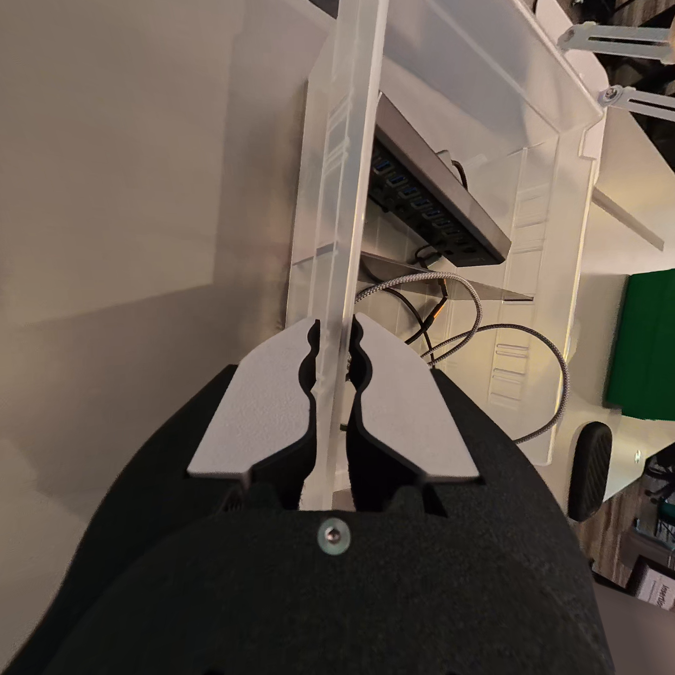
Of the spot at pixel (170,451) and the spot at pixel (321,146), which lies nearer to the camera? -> The spot at pixel (170,451).
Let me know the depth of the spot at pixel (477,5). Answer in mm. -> 167 millimetres.
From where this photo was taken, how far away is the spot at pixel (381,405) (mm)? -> 80 millimetres.
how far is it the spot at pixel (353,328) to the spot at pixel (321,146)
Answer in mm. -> 114 millimetres.
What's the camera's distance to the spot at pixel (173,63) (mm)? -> 159 millimetres.
